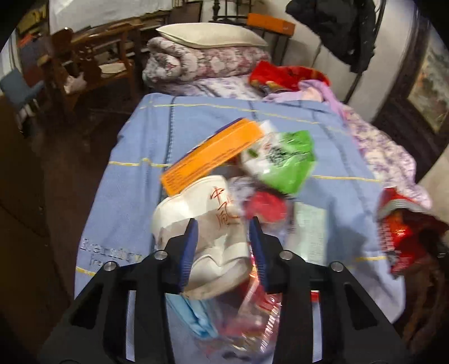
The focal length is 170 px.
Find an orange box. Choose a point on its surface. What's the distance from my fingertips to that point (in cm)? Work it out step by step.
Where the fingertips would meet: at (224, 223), depth ≈ 13.1 cm
Orange box: at (213, 157), depth ≈ 15.4 cm
Ahead = object depth − fingertip depth = 15.4 − 13.1 = 2.3 cm
Right of the fingertips ≈ -1.0 cm
Down from the fingertips ≈ -5.4 cm
Straight-line distance = √(ahead² + right² + down²) = √(2.3² + (-1.0)² + (-5.4)²) = 6.0 cm
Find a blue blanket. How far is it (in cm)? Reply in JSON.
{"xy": [206, 119], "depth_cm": 29.1}
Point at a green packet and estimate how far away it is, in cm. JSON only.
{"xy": [283, 160], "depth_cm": 17.1}
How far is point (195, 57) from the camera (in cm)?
69.1
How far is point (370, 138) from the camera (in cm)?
67.8
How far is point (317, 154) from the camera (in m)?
0.27
